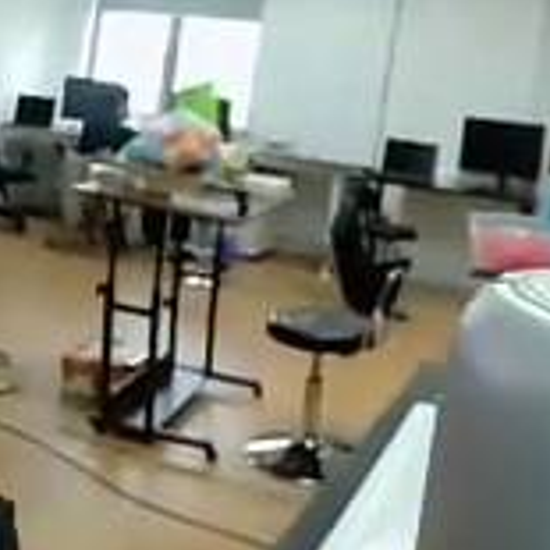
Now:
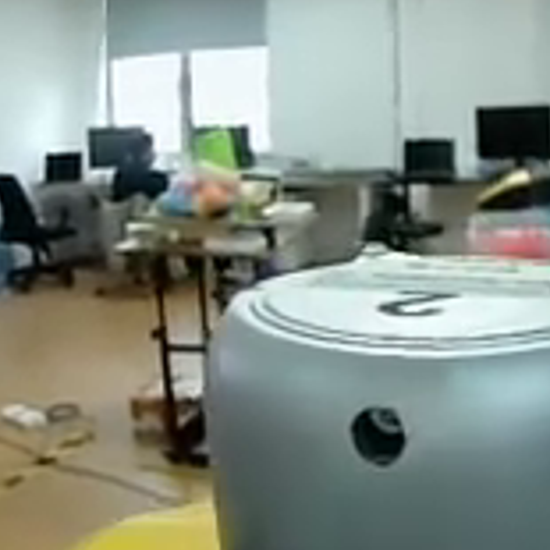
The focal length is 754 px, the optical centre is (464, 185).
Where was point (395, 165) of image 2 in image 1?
[373, 163]
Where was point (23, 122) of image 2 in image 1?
[1, 59]
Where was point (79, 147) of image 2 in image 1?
[54, 93]
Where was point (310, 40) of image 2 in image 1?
[306, 24]
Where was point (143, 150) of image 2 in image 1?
[118, 106]
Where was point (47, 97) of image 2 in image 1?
[30, 38]
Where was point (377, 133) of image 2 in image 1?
[359, 128]
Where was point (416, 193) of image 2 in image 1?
[391, 194]
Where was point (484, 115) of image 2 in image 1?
[473, 126]
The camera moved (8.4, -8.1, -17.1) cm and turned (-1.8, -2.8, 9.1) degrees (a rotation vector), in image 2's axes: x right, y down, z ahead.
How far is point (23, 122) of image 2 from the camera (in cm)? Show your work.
Match in image 1: (1, 59)
Lens distortion: too large to triangulate
Estimated depth ≈ 489.1 cm
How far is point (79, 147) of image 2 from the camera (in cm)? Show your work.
Match in image 1: (54, 93)
Lens distortion: too large to triangulate
Estimated depth ≈ 543.4 cm
